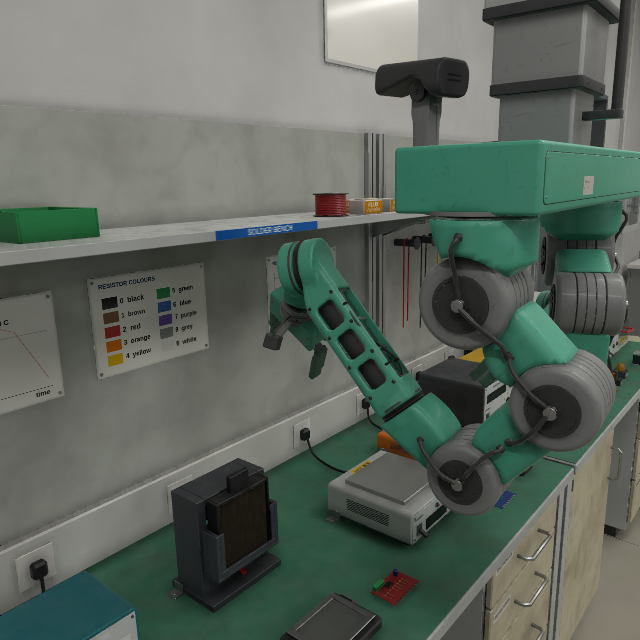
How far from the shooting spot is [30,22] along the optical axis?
109.0 centimetres

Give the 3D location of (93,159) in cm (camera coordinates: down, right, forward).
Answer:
(-32.3, -45.6, 119.4)

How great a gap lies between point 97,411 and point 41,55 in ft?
2.340

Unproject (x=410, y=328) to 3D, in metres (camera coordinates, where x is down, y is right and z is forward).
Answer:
(0.032, 0.344, 2.255)

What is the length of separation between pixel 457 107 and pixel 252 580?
1.915m

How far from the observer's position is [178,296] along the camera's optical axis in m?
1.396

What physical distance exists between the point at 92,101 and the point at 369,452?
120.3 cm

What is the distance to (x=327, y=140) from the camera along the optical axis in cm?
174.1

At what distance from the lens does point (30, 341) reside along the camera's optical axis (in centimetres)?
114.1

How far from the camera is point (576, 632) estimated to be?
214.0cm

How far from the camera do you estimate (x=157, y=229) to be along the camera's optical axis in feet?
3.851

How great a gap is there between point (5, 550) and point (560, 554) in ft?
4.935

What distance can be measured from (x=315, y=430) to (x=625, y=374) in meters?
1.367

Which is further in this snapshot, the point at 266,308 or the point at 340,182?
the point at 340,182

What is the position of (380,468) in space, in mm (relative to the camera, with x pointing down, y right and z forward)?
(375, 153, 1496)

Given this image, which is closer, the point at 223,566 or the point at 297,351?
the point at 223,566

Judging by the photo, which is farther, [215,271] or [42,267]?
[215,271]

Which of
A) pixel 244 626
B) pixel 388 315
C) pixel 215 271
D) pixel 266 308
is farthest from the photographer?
pixel 388 315

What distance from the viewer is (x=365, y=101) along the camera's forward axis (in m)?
1.892

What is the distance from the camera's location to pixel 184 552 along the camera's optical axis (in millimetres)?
1177

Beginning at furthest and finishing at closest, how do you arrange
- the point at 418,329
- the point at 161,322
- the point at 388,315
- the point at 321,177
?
the point at 418,329
the point at 388,315
the point at 321,177
the point at 161,322

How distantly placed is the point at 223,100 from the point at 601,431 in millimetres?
1526

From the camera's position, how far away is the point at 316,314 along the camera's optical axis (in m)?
0.875
